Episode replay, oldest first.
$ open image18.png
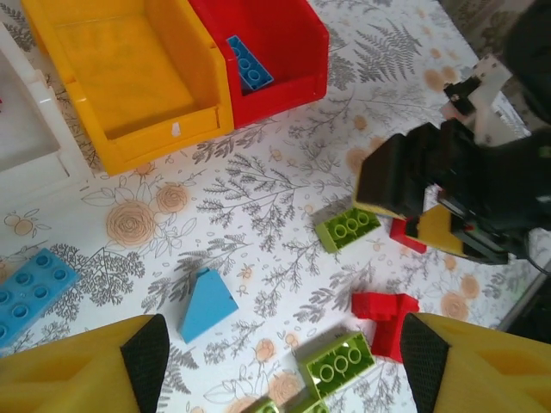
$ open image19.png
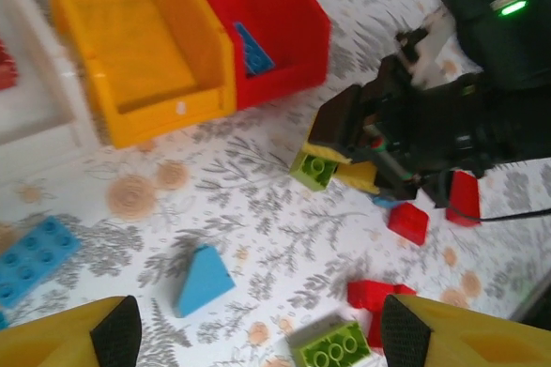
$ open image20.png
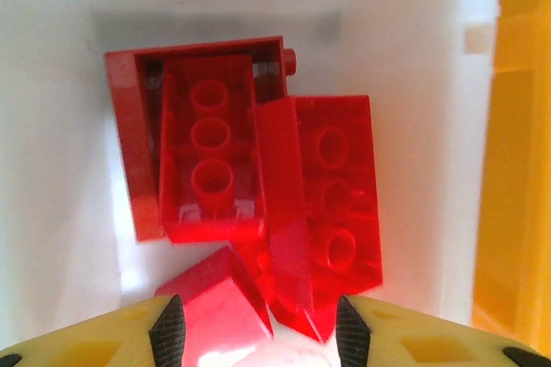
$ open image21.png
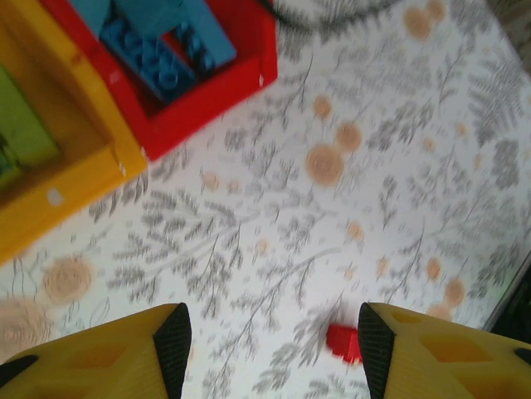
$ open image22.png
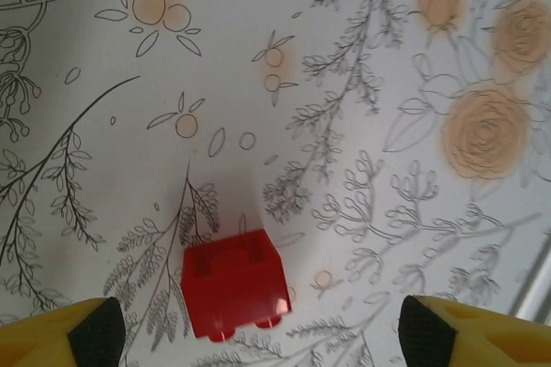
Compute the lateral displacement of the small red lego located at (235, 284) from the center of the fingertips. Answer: left: 0.8 cm
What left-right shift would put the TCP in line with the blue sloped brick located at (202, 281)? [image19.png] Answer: left: 4.3 cm
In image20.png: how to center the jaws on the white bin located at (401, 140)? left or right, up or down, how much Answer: right: 3.9 cm, then up: 3.7 cm
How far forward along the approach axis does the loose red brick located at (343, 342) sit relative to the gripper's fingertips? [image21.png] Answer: around 11.6 cm
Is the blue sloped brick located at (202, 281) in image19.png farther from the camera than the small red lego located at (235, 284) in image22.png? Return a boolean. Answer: true
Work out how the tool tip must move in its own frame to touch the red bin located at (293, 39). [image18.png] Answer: right: 1.3 cm, then up: 7.8 cm, then forward: 34.1 cm
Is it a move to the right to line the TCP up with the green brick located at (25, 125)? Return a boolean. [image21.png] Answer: false
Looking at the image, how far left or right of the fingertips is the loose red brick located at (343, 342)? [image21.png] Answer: right: 5.9 cm
